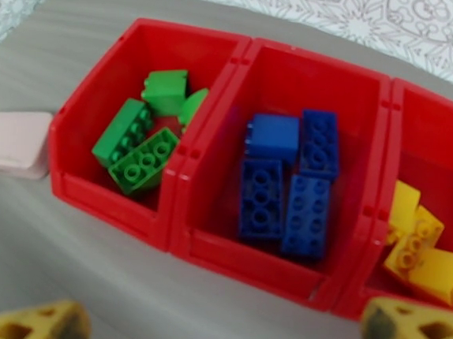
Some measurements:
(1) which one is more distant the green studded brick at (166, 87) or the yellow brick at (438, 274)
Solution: green studded brick
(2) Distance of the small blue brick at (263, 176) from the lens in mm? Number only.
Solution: 261
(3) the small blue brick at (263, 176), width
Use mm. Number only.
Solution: 33
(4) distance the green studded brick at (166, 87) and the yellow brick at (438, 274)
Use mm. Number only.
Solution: 281
